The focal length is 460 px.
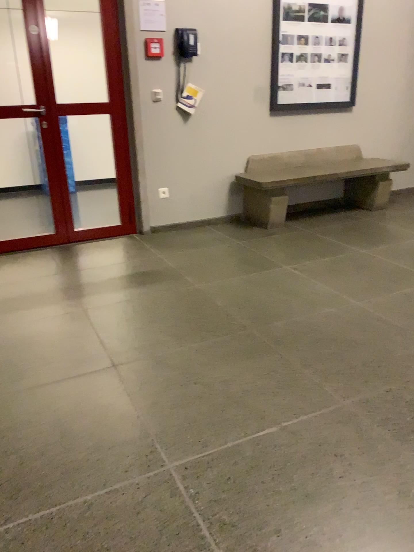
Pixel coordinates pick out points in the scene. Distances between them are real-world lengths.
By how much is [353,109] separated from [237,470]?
4181 millimetres

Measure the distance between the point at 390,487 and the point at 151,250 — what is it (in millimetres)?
2633

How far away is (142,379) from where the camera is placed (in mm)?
1962

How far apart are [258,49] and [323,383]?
3219 millimetres

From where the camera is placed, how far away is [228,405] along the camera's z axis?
5.85 feet

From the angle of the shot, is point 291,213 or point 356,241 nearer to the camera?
point 356,241

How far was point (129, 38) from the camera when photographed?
353 cm

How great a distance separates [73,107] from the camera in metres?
3.61

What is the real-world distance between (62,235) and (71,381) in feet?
6.85

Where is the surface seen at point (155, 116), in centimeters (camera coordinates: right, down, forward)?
(-43, -128, 383)

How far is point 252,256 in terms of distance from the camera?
11.4ft

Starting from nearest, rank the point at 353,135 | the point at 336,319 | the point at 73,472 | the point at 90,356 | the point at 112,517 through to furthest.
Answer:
the point at 112,517
the point at 73,472
the point at 90,356
the point at 336,319
the point at 353,135

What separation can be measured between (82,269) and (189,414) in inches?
72.7

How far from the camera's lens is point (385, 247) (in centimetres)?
355

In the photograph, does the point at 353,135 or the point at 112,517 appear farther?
the point at 353,135

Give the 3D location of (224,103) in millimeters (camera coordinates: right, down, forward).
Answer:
(161, -1474, 4055)

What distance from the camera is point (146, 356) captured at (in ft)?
7.04

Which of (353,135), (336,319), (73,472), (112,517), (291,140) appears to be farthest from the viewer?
(353,135)

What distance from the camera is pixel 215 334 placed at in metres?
2.32

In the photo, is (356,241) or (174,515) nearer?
(174,515)

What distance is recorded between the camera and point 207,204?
4297 mm

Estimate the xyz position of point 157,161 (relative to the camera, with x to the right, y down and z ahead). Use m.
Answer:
(-0.42, -0.93, 3.95)

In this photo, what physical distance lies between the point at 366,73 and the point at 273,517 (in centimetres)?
451
